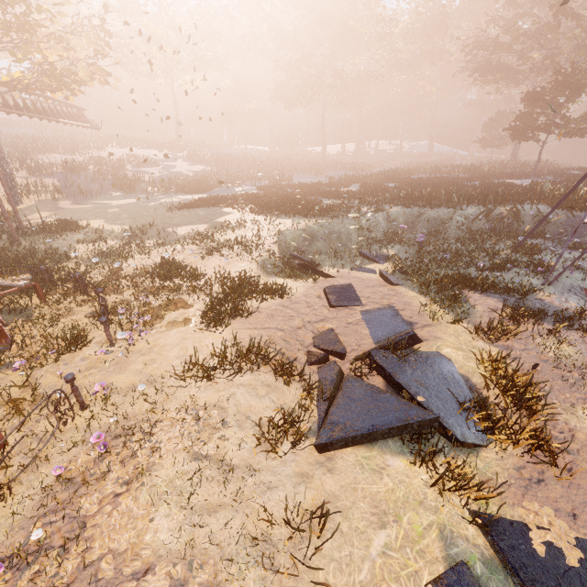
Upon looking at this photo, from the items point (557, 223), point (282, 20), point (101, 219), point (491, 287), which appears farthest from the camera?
point (282, 20)

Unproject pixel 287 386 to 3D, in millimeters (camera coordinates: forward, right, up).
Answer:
(5871, -119, -1862)

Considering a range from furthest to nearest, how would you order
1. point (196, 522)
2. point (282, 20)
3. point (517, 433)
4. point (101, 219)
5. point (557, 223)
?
point (282, 20) → point (101, 219) → point (557, 223) → point (517, 433) → point (196, 522)

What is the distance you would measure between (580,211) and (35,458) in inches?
864

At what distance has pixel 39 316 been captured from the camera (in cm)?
845

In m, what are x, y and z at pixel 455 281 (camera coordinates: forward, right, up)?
(9.66, 5.33, 0.41)

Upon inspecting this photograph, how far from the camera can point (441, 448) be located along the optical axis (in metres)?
4.36

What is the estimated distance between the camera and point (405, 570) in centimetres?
331

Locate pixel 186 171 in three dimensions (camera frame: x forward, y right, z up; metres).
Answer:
(38.47, -14.01, 16.05)

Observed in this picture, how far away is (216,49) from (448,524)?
194 feet

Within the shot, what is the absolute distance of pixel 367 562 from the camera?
339 cm

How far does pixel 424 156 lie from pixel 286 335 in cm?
7044

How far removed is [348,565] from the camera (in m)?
3.38

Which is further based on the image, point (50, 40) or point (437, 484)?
point (50, 40)

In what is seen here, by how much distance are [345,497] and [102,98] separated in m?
97.0

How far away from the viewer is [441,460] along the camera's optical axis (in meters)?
4.45

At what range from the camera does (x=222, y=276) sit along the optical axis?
1032 centimetres

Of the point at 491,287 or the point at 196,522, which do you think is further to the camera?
the point at 491,287

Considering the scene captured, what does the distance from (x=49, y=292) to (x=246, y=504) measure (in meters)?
9.86

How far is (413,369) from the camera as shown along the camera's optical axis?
5.98 m

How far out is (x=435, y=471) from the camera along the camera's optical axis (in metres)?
4.30

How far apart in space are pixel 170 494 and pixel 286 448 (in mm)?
1755

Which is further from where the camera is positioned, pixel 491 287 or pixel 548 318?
pixel 491 287
